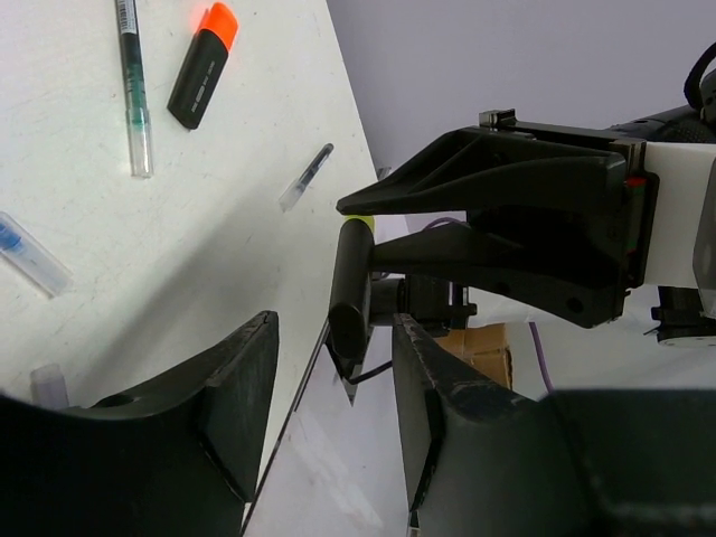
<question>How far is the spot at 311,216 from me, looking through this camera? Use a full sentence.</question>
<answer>The z-distance from the camera to the spot at 311,216 is 484 millimetres.</answer>
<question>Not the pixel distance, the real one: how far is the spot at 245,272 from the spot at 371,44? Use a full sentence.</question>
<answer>As the crow flies, the spot at 245,272 to the spot at 371,44 is 435 millimetres.</answer>
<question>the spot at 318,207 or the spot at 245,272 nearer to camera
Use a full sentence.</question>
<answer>Looking at the spot at 318,207 and the spot at 245,272, the camera sits closer to the spot at 245,272.</answer>
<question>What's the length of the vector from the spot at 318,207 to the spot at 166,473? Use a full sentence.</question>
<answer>The vector from the spot at 318,207 to the spot at 166,473 has a length of 450 millimetres.</answer>
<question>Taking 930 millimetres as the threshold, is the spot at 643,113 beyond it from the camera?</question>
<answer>No.</answer>
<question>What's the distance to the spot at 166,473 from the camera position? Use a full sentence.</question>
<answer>The depth of the spot at 166,473 is 63 millimetres.</answer>
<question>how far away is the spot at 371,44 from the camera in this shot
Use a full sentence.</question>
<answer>The spot at 371,44 sits 627 millimetres from the camera.</answer>
